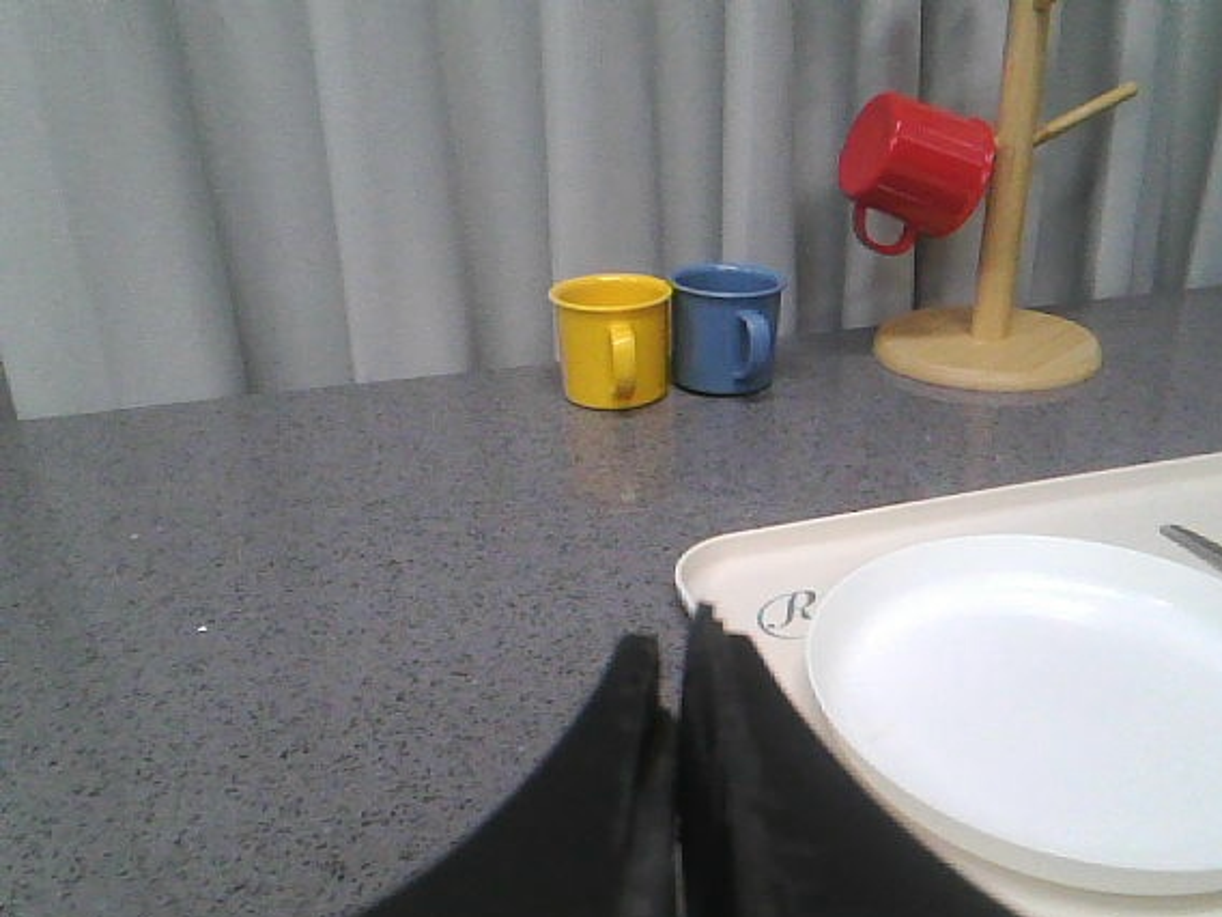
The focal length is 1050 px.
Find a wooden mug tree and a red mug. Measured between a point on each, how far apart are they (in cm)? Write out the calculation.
Wooden mug tree: pixel (992, 345), depth ≈ 71.0 cm
Red mug: pixel (915, 162), depth ≈ 62.1 cm
Offset across the image ≈ 12.0 cm
Depth offset = 71.0 − 62.1 = 8.9 cm
Distance = √(offset across the image² + depth offset²) = √(12.0² + 8.9²) = 14.9 cm
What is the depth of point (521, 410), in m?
0.651
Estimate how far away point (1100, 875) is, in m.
0.292
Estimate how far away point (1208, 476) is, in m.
0.537
